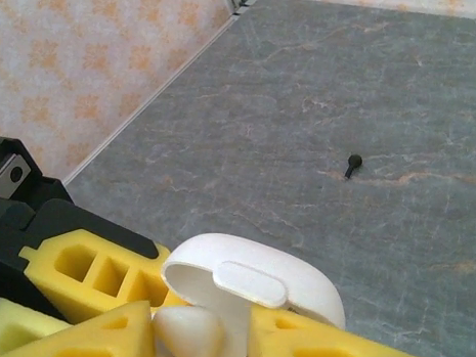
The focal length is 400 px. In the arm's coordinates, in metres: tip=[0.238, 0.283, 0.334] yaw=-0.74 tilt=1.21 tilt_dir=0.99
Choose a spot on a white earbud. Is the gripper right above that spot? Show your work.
White earbud: pixel (189, 341)
Spot straight below the gripper: (209, 328)
Offset right in the picture: about -0.005 m
Offset up in the picture: about -0.002 m
Picture right, in the arm's axes = (cos(yaw), sin(yaw)) = (cos(-0.74), sin(-0.74)) = (0.738, -0.674)
Picture up, in the arm's axes = (-sin(yaw), cos(yaw)) = (0.674, 0.738)
Move = offset right * picture right + offset up * picture up = -0.005 * (0.738, -0.674) + (-0.002) * (0.674, 0.738) = (-0.005, 0.002) m
Goal = tip + move = (0.238, 0.283) + (-0.005, 0.002) = (0.233, 0.285) m
Length of the move = sqrt((-0.005)^2 + 0.002^2) = 0.005 m
Lined up (within 0.02 m)? 0.005 < 0.02, so yes
